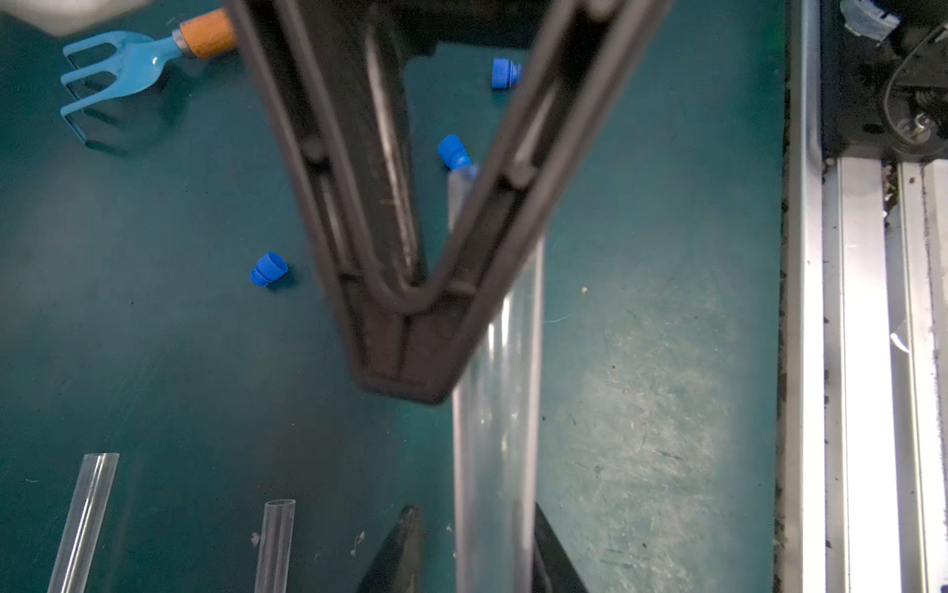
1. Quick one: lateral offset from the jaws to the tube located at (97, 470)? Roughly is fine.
left by 9 inches
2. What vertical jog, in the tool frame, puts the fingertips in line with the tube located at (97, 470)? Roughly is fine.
down by 3 inches
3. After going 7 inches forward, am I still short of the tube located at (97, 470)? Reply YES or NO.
NO
